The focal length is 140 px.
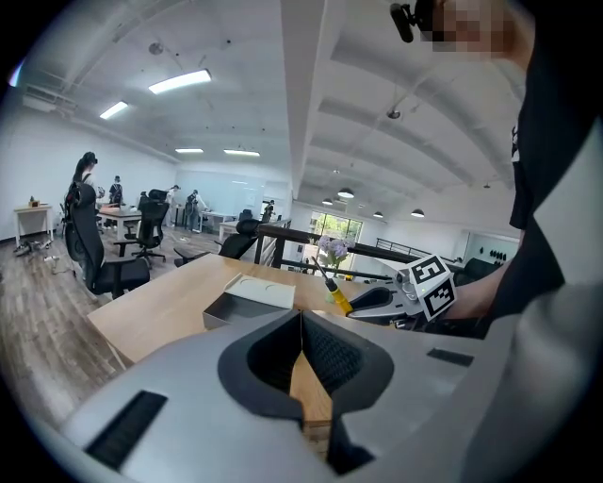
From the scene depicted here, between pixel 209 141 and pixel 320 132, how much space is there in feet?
13.429

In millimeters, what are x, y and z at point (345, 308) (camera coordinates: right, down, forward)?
(80, 121, 242)

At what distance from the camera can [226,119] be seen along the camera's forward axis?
127.41 inches

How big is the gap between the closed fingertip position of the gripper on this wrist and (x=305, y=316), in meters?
0.012

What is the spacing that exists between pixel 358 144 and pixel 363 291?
456.3 centimetres

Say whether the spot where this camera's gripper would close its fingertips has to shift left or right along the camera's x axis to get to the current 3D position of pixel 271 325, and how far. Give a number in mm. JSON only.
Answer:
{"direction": "left", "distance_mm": 26}

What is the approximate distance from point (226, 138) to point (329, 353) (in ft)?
19.912

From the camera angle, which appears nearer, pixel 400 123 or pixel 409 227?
pixel 400 123

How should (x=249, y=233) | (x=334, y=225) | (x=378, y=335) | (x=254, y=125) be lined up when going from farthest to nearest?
1. (x=334, y=225)
2. (x=254, y=125)
3. (x=249, y=233)
4. (x=378, y=335)

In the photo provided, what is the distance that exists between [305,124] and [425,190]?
5.818m

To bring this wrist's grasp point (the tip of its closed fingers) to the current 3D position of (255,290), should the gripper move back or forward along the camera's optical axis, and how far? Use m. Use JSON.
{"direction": "forward", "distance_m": 0.386}

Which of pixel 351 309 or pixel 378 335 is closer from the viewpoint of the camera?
pixel 378 335

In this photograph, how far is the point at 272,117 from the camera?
10.365 ft

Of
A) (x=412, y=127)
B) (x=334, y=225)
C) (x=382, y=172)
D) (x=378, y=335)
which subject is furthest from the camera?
(x=334, y=225)

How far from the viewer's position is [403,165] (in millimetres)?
3677

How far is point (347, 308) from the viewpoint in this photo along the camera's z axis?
24.3 cm

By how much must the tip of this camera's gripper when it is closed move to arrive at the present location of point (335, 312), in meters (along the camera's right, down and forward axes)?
(0.140, 0.254, 0.461)

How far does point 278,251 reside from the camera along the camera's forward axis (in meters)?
1.027

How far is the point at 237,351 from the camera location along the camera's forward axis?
5.2 centimetres

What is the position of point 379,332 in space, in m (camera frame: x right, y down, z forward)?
(0.041, 0.049, 0.063)

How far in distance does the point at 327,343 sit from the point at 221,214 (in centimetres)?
564.1

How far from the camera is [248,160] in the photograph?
480.0 cm

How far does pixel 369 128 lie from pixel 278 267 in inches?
151.00

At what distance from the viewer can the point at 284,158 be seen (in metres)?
4.643

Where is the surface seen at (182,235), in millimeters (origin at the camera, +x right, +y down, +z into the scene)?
(-3677, -202, 3637)

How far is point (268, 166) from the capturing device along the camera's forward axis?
195.27 inches

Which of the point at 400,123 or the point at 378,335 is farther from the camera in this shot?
the point at 400,123
